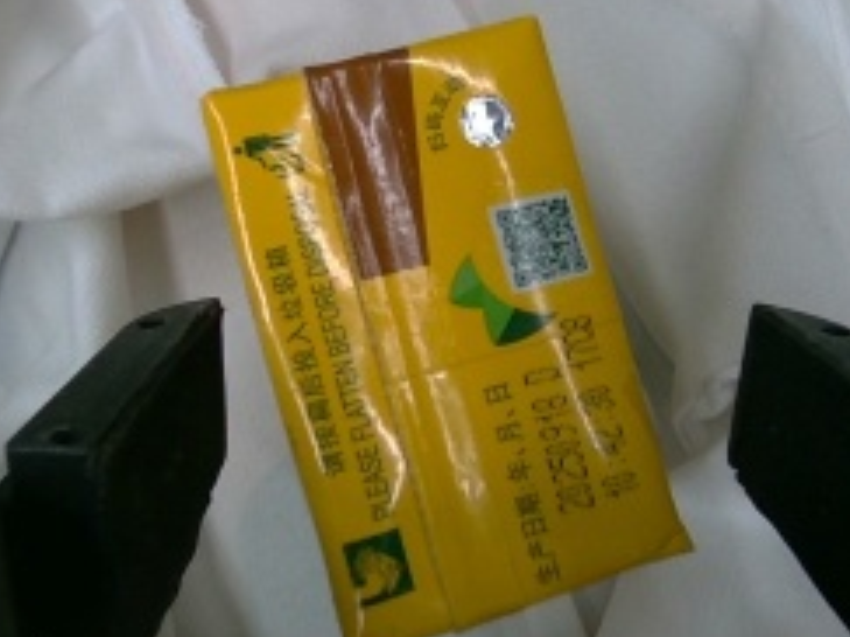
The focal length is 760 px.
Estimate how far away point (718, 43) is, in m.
0.161
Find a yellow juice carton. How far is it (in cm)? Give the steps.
Location: (425, 264)
Edge pixels: (374, 58), (518, 606)
Span in pixels = √((518 − 374)² + (606 − 58)²) = 567 px
Actual span ≈ 6.1 cm
Distance from the camera = focal length × actual span ÷ span in pixels = 760 × 6.1 ÷ 567 = 8.2 cm
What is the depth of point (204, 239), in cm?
18.9
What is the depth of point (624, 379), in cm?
8.4
